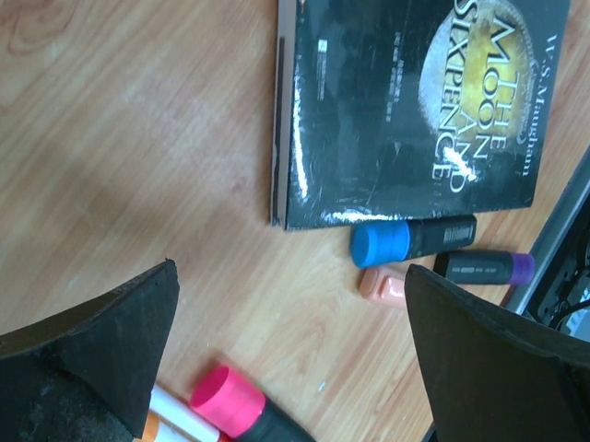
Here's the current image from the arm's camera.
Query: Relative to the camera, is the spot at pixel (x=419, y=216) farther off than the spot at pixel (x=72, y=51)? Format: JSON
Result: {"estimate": true}
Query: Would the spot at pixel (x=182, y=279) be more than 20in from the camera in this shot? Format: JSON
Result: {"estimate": false}
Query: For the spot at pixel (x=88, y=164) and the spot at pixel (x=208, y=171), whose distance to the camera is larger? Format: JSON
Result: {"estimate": "spot at pixel (x=208, y=171)"}
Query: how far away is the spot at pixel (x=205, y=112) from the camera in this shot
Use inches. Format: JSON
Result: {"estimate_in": 6.9}
